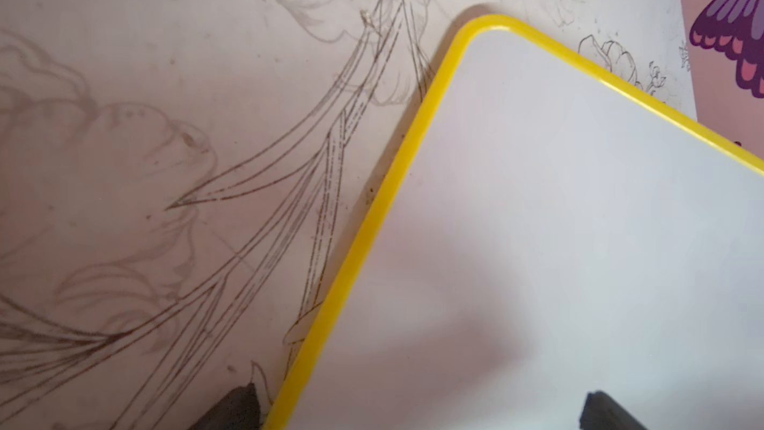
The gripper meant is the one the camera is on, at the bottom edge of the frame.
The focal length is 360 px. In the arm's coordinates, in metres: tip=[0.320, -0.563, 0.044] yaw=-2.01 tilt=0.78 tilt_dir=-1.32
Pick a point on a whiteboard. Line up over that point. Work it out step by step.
Whiteboard: pixel (589, 249)
Going straight down, the gripper lands at: (378, 379)
Error right in the image ≈ 0.068 m
Error up in the image ≈ 0.035 m
Image right, in the arm's axes = (cos(yaw), sin(yaw)) = (cos(-2.01), sin(-2.01)) = (-0.425, -0.905)
Image up, in the arm's axes = (-sin(yaw), cos(yaw)) = (0.905, -0.425)
Move = error right * image right + error up * image up = 0.068 * (-0.425, -0.905) + 0.035 * (0.905, -0.425) = (0.003, -0.076) m
Goal = tip + move = (0.320, -0.563) + (0.003, -0.076) = (0.323, -0.639) m
Length of the move = sqrt(0.003^2 + (-0.076)^2) = 0.076 m
Lined up to begin with (within 0.02 m)? 0.076 >= 0.02, so no
